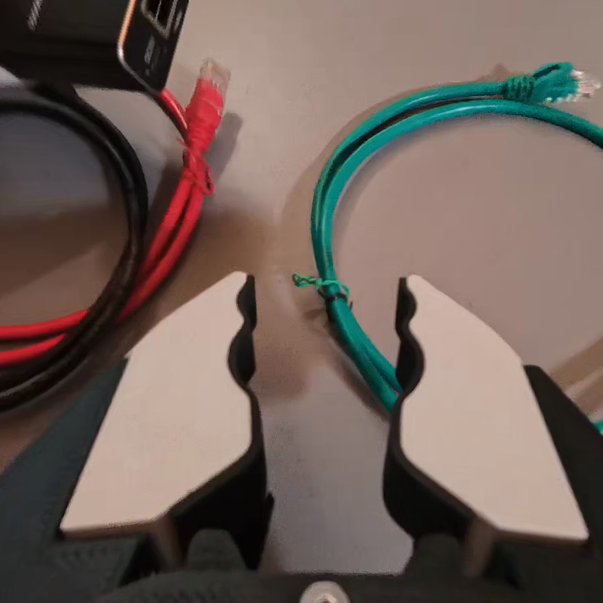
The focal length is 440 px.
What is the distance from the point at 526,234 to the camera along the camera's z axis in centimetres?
19.5

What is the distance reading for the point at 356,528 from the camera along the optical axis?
165 mm

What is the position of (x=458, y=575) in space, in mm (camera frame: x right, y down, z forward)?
(21, 36, 56)

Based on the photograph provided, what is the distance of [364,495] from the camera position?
6.63 inches

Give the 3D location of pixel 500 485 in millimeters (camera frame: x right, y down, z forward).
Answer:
(31, 29, 67)

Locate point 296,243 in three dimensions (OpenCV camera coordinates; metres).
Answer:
(-0.001, -0.026, 0.199)

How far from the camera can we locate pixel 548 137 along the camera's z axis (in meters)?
0.209

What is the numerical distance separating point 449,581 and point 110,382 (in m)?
0.068

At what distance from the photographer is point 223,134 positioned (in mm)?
216

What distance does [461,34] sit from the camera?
0.749 ft

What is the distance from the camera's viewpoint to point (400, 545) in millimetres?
163

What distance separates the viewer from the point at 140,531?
6.4 centimetres

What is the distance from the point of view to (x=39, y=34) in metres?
0.143

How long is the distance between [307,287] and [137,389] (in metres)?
0.113
